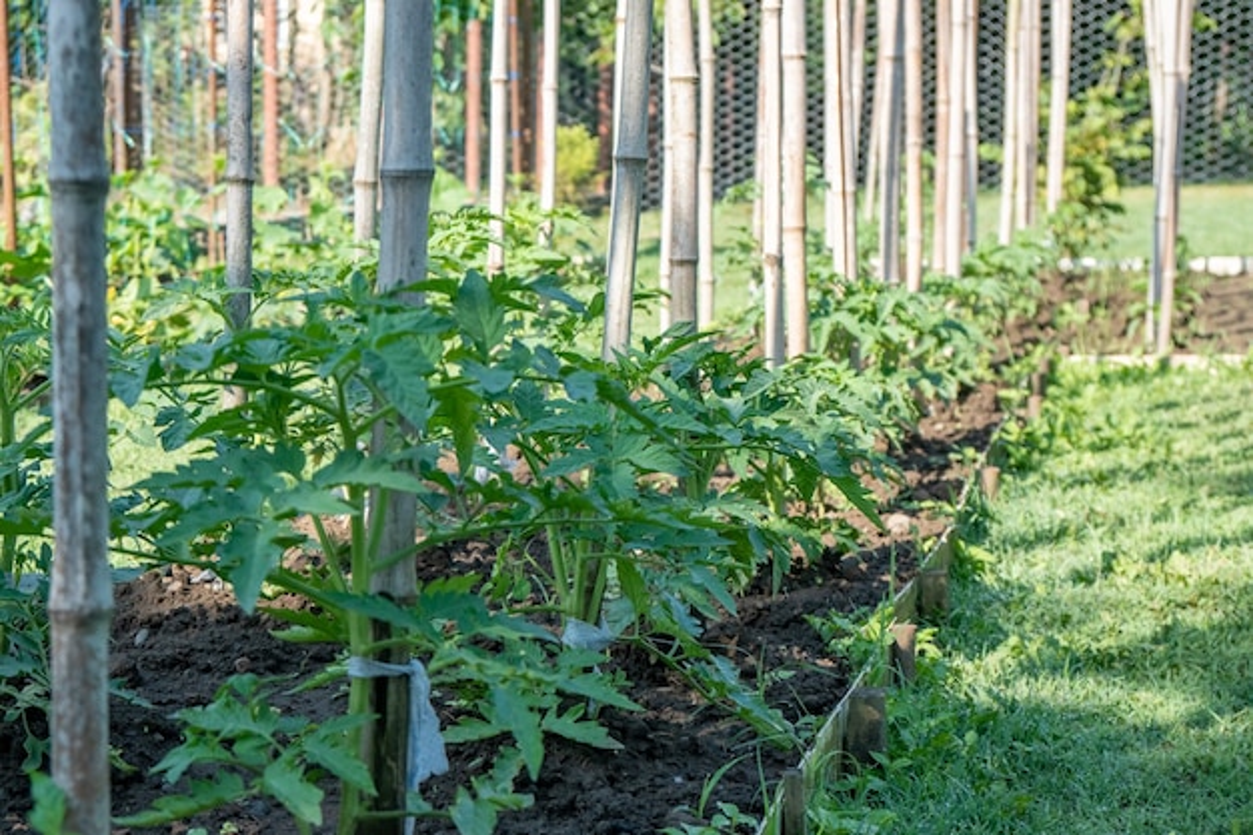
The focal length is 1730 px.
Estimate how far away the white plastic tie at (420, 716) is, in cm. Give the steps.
Edge pixels: (350, 658), (418, 790)
Physical size ~ 19.4 cm
Size in the image = sqrt((418 - 350)**2 + (790 - 658)**2) = 148 px
Distance = focal length * physical size / size in the image = 1730 * 19.4 / 148 = 226.8 cm
